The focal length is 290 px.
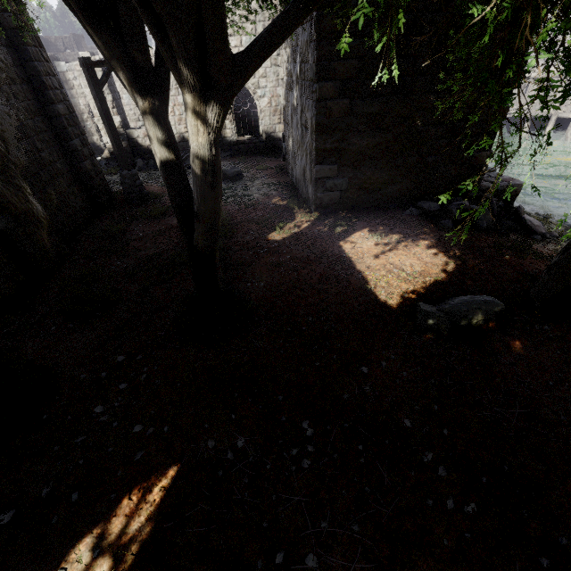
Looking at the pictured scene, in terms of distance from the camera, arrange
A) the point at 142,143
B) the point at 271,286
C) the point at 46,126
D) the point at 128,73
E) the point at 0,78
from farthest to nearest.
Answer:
the point at 142,143 > the point at 46,126 > the point at 0,78 > the point at 271,286 > the point at 128,73

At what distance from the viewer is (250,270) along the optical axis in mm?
7102

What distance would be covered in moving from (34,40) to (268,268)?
33.8 feet

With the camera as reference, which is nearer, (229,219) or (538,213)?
(229,219)

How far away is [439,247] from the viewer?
7.39 m

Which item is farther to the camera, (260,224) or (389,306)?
(260,224)

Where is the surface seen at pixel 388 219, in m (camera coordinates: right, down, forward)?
(3.22, -2.08, 8.93)

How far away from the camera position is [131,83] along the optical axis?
3684mm

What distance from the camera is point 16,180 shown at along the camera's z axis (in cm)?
698

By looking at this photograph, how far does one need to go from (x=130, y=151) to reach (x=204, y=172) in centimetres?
1726

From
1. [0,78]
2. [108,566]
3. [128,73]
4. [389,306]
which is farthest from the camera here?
[0,78]

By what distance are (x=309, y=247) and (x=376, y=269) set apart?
77.6 inches

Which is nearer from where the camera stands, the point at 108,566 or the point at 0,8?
the point at 108,566

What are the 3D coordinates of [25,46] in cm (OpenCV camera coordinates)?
(-756, -694, 830)

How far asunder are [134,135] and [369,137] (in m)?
15.1

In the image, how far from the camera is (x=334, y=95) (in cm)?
763

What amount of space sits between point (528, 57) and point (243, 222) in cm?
871

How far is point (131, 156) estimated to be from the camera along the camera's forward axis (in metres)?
17.5

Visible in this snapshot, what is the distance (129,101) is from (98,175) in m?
12.4

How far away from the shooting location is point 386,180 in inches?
370

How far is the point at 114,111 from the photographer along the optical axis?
15977mm

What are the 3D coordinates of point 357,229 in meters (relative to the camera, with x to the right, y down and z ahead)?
(2.15, -1.67, 8.53)

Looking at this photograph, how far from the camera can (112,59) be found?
346 cm
